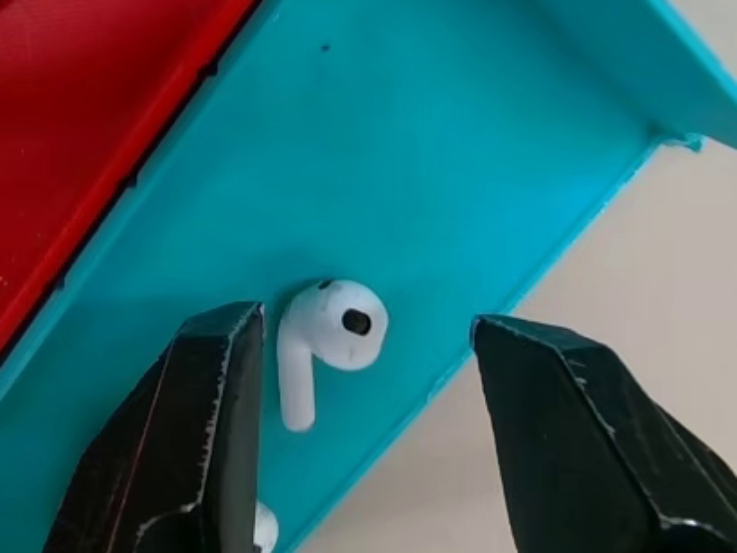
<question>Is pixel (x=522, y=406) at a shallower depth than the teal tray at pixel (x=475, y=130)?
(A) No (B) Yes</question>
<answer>(B)</answer>
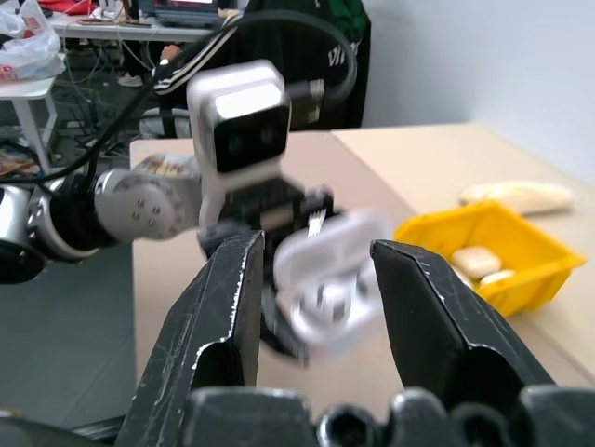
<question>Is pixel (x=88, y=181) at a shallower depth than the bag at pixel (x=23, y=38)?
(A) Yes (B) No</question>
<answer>(A)</answer>
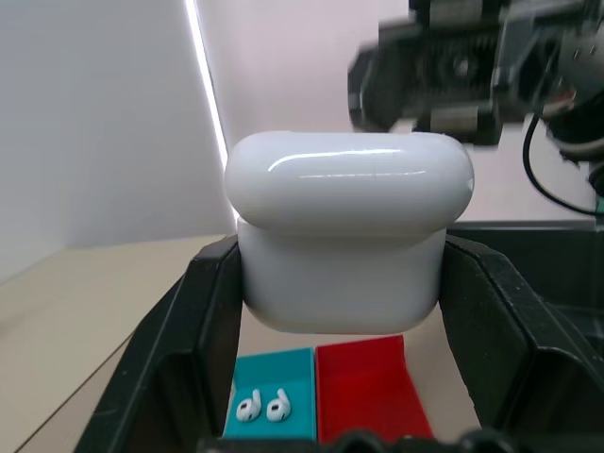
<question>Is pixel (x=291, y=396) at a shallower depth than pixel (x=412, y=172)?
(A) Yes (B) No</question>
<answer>(B)</answer>
